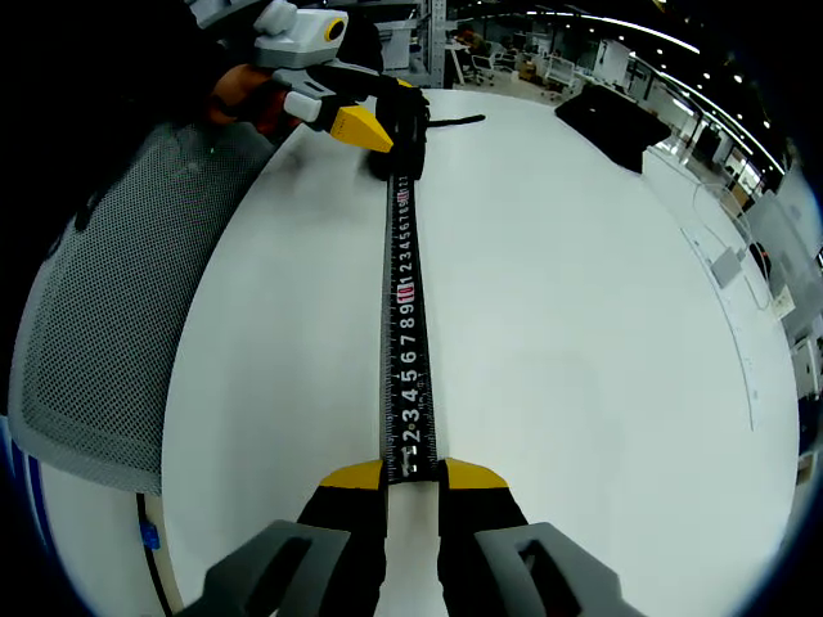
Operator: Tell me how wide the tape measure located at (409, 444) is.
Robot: 0.024 m
